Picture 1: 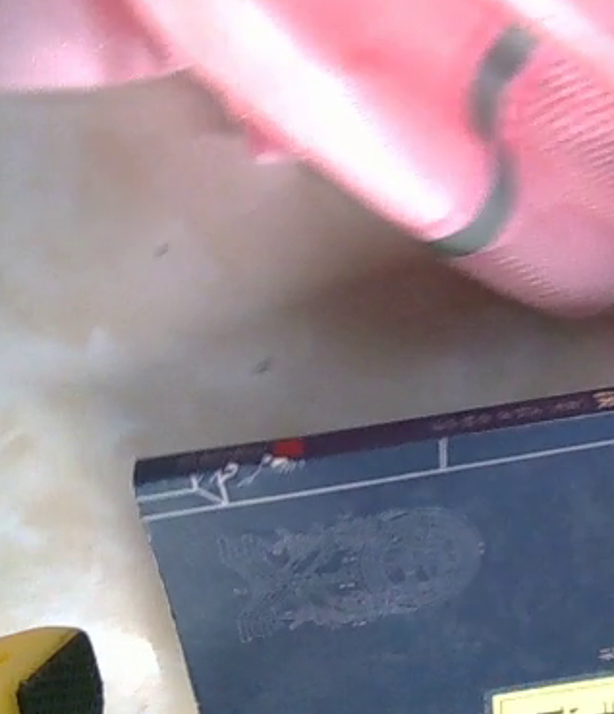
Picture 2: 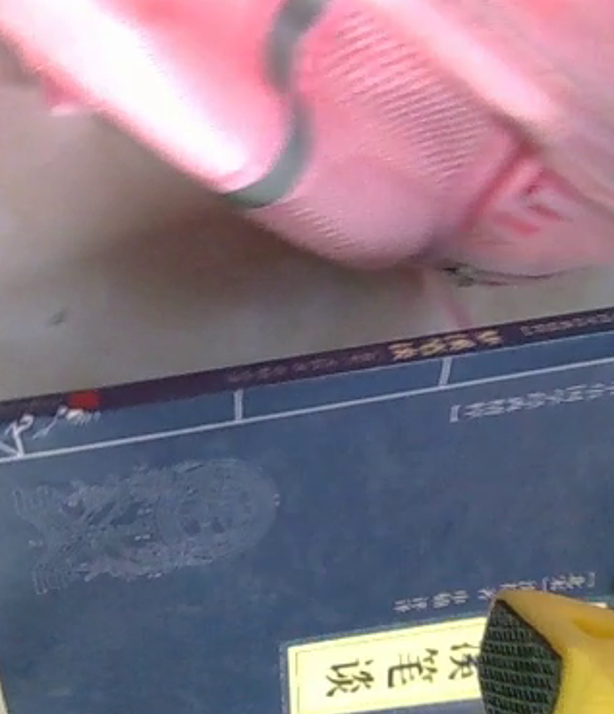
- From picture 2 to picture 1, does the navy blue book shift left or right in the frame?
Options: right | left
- right
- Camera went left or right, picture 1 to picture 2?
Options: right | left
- right
